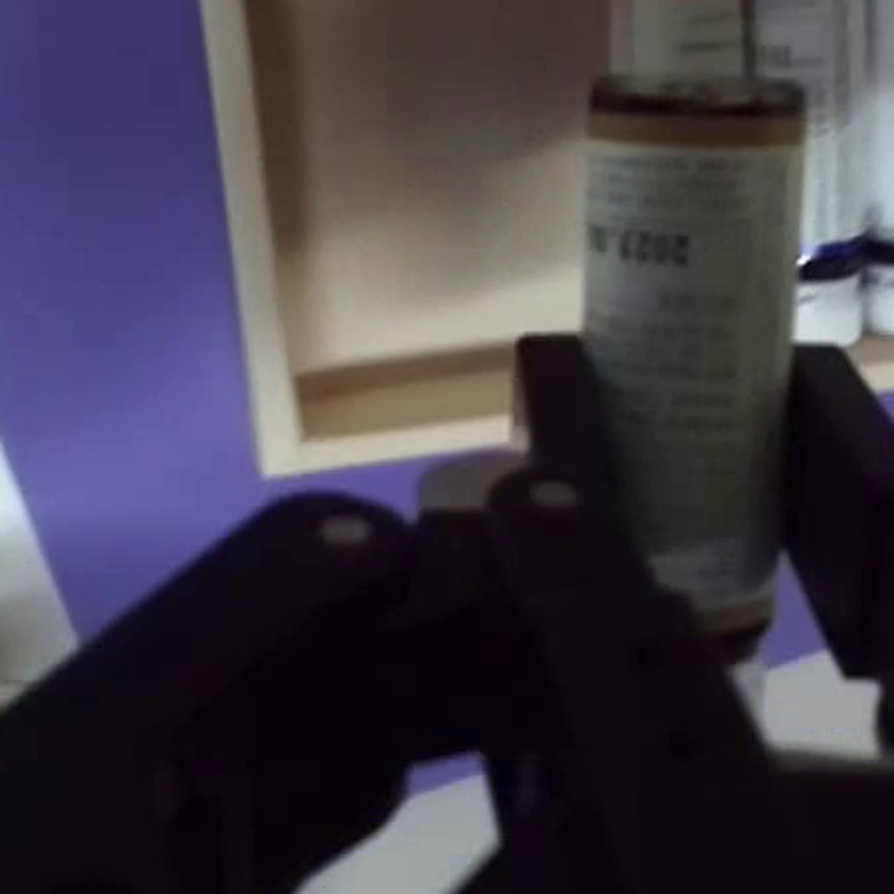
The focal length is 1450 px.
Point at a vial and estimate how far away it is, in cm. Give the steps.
Position in the image: (696, 141)
Endpoints: (588, 350), (788, 360)
Size in pixels = √((788 - 588)² + (360 - 350)²) = 200 px
Actual size ≈ 2.1 cm
Depth = focal length × actual size / size in pixels = 1450 × 2.1 / 200 = 15.2 cm
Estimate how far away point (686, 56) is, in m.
0.25
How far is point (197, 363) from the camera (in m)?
0.27
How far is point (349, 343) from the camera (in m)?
0.28
